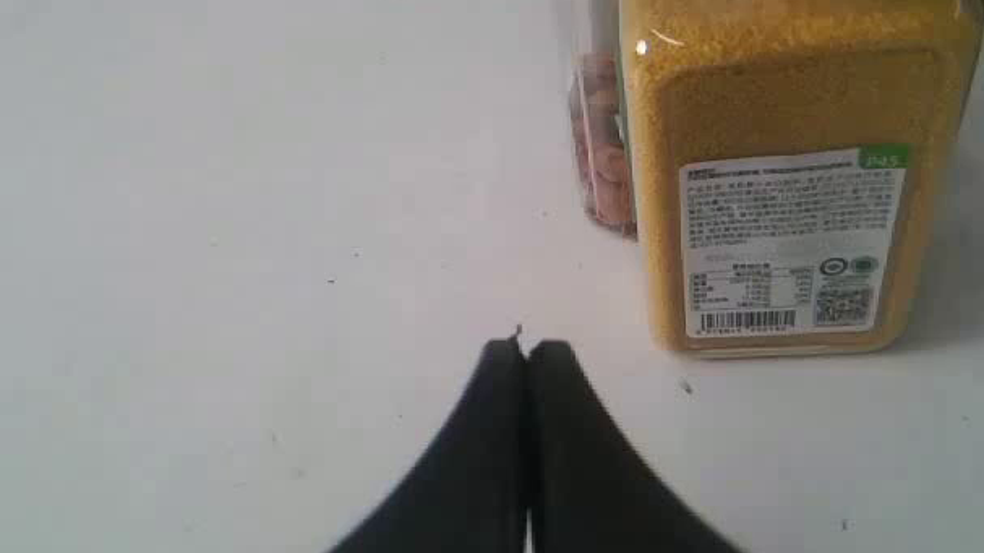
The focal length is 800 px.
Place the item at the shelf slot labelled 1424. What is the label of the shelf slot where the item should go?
1424

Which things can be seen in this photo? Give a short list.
Jar of yellow grains, clear container with pinkish-brown pieces, dark gripper fingers, white surface

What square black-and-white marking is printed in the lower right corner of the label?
A QR code

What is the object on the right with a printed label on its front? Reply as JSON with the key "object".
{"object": "clear jar of yellow grains"}

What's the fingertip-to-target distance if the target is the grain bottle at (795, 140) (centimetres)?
11.3

